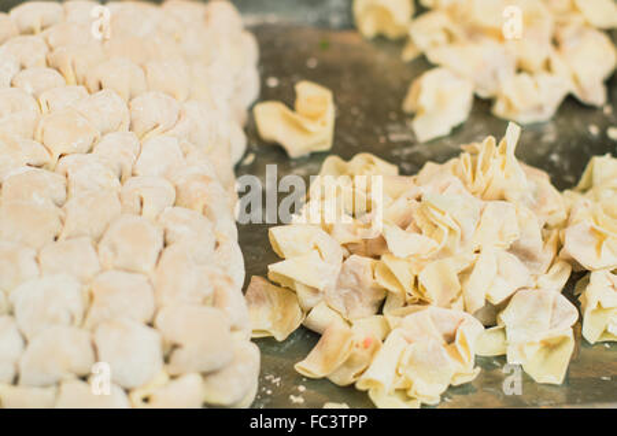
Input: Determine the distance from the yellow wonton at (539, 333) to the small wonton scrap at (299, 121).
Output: ~24.1 cm.
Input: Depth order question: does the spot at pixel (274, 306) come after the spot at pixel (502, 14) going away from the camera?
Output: No.
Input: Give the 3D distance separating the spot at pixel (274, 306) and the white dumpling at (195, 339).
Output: ~10.4 cm.
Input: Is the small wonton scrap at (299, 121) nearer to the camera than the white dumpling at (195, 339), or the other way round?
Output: The white dumpling.
